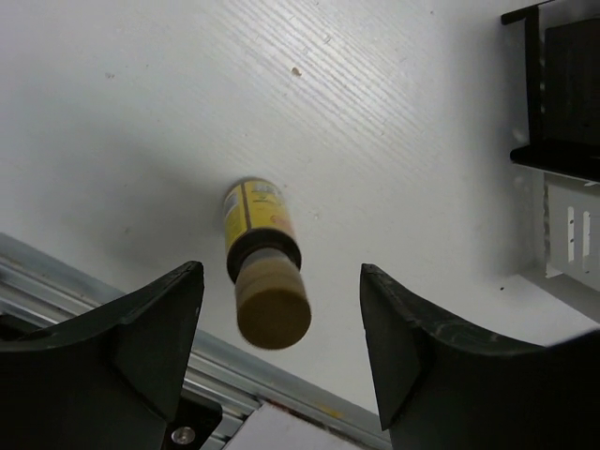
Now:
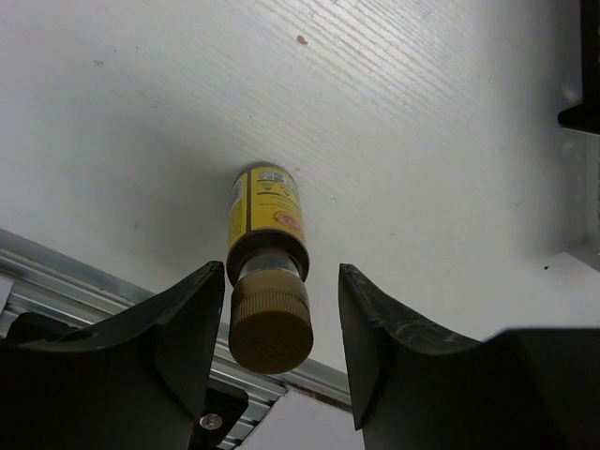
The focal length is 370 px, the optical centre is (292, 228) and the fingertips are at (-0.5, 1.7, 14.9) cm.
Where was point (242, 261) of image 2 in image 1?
[242, 256]
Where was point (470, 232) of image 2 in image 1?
[436, 252]
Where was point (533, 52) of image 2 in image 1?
[490, 99]
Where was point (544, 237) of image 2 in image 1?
[500, 260]
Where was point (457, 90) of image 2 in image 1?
[428, 125]
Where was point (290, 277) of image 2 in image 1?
[290, 266]
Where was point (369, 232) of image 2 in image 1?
[348, 247]
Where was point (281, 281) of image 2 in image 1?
[284, 267]
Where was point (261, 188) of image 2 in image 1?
[256, 197]
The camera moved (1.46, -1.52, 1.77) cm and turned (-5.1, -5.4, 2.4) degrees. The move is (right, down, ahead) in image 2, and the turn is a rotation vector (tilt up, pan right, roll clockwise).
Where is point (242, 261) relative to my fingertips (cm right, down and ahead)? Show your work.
In image 1: (242, 256)
Lens distortion: small
With the camera's turn undone = (242, 256) rotated by (5.1, 5.4, -2.4) degrees = (278, 224)
Parallax in y = 224 - 261 = -37 px
Pixels from centre = 224 - 228 = -4 px
Depth = (focal length * move down - pixels from centre * move ahead) / parallax = (370 * (-1.52) - (-4) * 1.77) / (-37) = (-562.4 - (-7.08)) / (-37) = -555.32 / (-37) = 15.0 cm
Right of the camera = (x - centre x) * depth / focal length = (242 - 292) * 15.0 / 370 = -2.0 cm
Down from the camera = (y - centre y) * depth / focal length = (261 - 228) * 15.0 / 370 = 1.3 cm
Offset = (right, down, depth) - fingertips = (-2.0, 1.3, 15.0) - (-0.5, 1.7, 14.9) = (-1.5, -0.4, 0.1) cm
Would the fingertips close on that exact spot? yes
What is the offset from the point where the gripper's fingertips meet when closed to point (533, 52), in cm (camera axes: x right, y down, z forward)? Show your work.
In image 1: (490, 99)
Lens distortion: small
With the camera's turn undone = (490, 99) rotated by (5.1, 5.4, -2.4) degrees = (539, 42)
Parallax in y = 42 - 52 = -10 px
Pixels from centre = 42 - 228 = -186 px
Depth = (focal length * move down - pixels from centre * move ahead) / parallax = (370 * (-1.52) - (-186) * 1.77) / (-10) = (-562.4 - (-329.22)) / (-10) = -233.18 / (-10) = 23.3 cm
Right of the camera ~ 15.4 cm
Down from the camera ~ -11.2 cm
Offset = (right, down, depth) - fingertips = (15.4, -11.2, 23.3) - (-0.5, 1.7, 14.9) = (15.9, -12.9, 8.4) cm
Would the fingertips close on that exact spot? no
